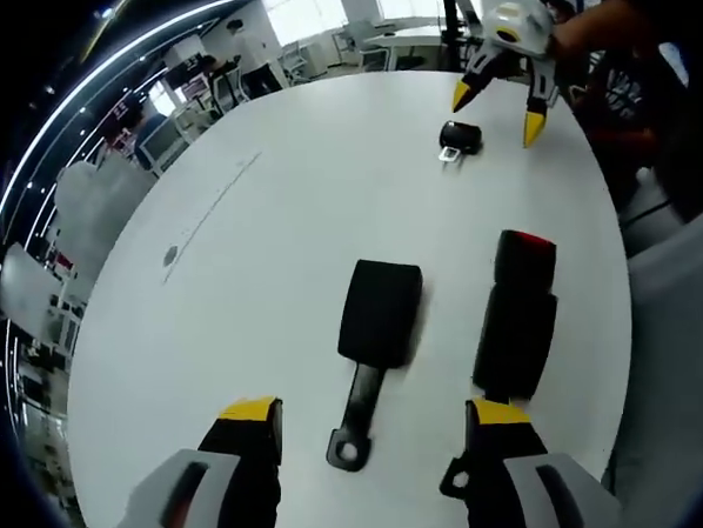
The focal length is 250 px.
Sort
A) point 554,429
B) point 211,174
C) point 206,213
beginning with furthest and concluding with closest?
point 211,174 > point 206,213 > point 554,429

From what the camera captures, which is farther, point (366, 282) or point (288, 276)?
point (288, 276)

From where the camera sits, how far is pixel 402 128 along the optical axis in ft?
1.086

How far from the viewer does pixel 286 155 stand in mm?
371

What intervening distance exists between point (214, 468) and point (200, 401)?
207 millimetres

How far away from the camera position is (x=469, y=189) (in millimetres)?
240

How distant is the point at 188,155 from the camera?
594mm

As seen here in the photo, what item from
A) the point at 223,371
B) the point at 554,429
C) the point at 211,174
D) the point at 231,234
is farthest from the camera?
the point at 211,174

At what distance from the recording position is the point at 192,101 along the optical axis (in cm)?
217.9

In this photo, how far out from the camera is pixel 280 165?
0.360 m

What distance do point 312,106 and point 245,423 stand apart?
0.580 m

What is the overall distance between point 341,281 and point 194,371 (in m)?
0.193

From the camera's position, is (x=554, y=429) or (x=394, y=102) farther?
(x=394, y=102)

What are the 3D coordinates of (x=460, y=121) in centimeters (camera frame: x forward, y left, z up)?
(31.5, -16.2, 22.5)

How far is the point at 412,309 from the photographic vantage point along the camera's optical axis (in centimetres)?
17.4

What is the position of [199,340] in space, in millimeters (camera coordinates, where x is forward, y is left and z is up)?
(234, 174, -82)

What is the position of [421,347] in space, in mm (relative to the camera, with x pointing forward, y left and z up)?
(175, -52, -63)

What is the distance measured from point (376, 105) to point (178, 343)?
0.496 metres

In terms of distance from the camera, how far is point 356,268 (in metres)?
0.190

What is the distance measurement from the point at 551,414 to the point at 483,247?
158mm

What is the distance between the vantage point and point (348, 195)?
27.8 centimetres

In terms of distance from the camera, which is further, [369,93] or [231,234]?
[369,93]

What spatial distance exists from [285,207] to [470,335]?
0.250 m
